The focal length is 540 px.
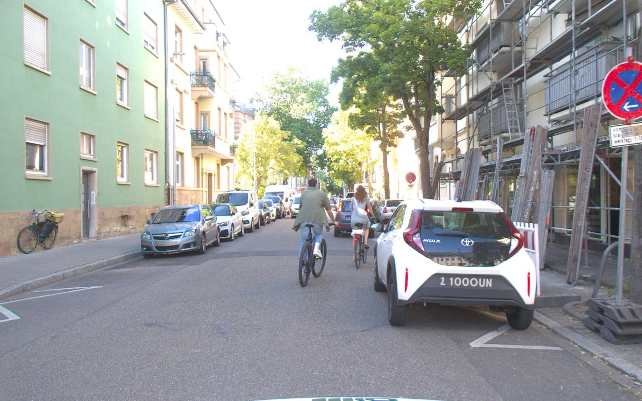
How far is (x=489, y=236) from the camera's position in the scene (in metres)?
6.20

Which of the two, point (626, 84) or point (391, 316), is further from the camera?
point (391, 316)

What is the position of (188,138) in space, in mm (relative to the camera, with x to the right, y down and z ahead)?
(-8100, -3296, 31713)

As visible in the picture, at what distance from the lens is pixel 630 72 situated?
571 centimetres

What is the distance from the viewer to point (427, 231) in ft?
20.9

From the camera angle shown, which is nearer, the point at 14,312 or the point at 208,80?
the point at 14,312

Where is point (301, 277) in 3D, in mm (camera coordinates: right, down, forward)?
(-411, 1294, 9084)

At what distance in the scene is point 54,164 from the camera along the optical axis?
16.3 m

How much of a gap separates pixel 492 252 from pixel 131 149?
63.5ft

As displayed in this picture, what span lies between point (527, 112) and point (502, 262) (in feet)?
43.5

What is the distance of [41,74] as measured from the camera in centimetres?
1555

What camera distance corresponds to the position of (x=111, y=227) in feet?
66.9

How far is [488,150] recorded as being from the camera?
2009 centimetres

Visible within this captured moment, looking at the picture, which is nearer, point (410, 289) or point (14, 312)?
point (410, 289)

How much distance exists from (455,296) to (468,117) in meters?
20.8

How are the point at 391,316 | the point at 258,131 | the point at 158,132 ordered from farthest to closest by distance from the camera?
the point at 258,131, the point at 158,132, the point at 391,316

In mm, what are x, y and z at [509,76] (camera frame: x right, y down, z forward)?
(5860, -3670, 17243)

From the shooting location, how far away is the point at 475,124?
24.7 meters

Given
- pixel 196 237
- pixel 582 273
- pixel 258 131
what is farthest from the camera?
pixel 258 131

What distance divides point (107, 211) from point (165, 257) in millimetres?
5946

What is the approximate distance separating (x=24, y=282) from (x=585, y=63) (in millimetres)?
12803

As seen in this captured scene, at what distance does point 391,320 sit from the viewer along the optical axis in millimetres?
6885

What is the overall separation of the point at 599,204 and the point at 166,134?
22093mm
